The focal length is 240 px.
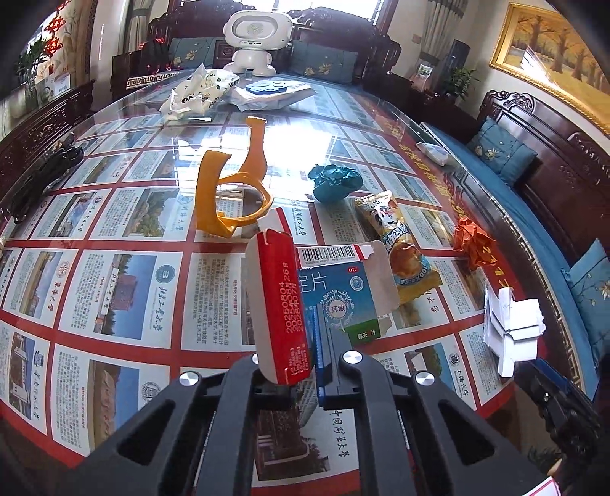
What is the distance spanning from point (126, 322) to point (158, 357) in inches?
1.29

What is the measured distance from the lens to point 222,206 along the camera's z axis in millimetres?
190

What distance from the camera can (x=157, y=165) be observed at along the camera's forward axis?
210 millimetres

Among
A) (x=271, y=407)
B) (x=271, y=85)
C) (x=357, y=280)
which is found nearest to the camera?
(x=271, y=407)

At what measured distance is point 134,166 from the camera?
0.663 feet

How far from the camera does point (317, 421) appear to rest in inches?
4.11

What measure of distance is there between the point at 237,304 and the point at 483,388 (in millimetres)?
208

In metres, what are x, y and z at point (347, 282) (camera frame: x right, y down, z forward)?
(0.026, 0.017, 0.144)

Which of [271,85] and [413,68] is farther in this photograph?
[413,68]

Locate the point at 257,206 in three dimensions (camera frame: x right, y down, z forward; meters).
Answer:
(-0.043, -0.042, 0.201)

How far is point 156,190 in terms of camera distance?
0.185 meters

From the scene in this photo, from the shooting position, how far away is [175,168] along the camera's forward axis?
0.213 meters

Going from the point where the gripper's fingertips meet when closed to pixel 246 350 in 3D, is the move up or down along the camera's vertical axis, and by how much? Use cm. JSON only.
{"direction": "down", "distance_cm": 2.0}

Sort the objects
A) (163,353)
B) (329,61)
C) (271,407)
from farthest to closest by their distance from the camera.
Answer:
1. (329,61)
2. (163,353)
3. (271,407)

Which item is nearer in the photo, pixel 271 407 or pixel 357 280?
pixel 271 407

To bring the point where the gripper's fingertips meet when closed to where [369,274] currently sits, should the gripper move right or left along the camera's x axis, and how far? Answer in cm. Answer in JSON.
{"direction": "right", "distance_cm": 4.2}

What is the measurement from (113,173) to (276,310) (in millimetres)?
268

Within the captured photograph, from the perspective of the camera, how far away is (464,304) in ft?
0.603

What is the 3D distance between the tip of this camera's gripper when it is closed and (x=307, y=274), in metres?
0.025

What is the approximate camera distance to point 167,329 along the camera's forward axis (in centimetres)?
11.6

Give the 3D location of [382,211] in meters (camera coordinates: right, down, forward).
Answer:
(0.068, -0.038, 0.200)

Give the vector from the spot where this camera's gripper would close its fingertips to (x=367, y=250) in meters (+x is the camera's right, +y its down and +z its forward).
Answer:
(0.043, -0.038, 0.029)

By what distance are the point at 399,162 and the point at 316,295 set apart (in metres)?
0.324

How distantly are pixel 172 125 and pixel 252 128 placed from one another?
0.703 feet

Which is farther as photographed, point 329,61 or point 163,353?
point 329,61

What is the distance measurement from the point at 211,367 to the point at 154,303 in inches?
2.18

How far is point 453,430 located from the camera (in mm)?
44
